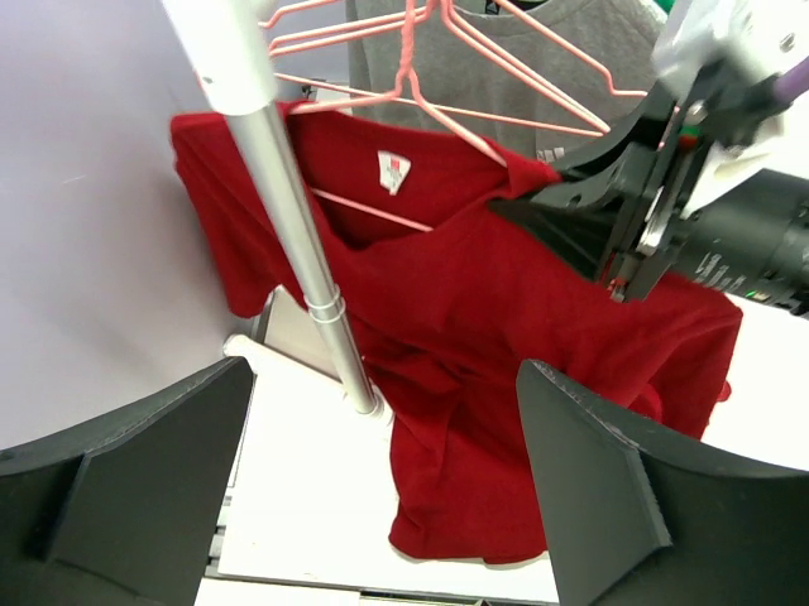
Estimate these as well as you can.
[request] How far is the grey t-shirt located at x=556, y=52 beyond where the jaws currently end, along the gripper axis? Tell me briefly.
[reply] The approach-axis offset between the TCP and the grey t-shirt located at x=556, y=52 is 349 millimetres.
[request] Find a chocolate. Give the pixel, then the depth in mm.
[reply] I don't see the chocolate anywhere in the frame.
